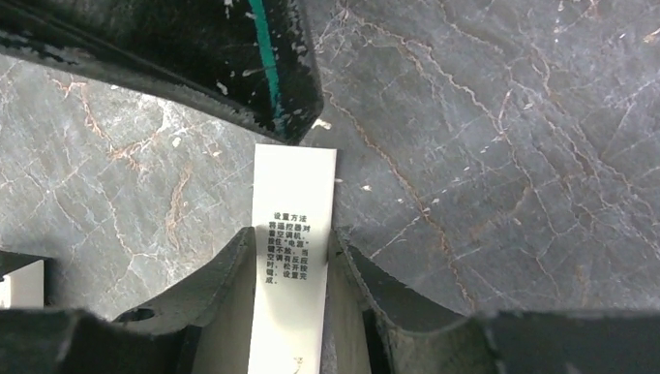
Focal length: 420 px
Question: Which is at a greater distance from the camera, the point at (617, 365) or the point at (298, 29)? Reply in plain English.
Answer: It's the point at (298, 29).

Question: depth from camera for the point at (194, 170)
Reply in plain English.
Answer: 15.3 centimetres from the camera.

Question: what is distance of the point at (532, 156) to the camera
Reply in plain English.
Answer: Estimated at 14.8 centimetres.

Question: What's the camera depth reading for the point at (28, 84)? Reply in plain English.
Answer: About 15.1 centimetres.

Question: The point at (656, 290) from the point at (298, 29), distance? Reply in plain English.
Answer: approx 15.6 centimetres

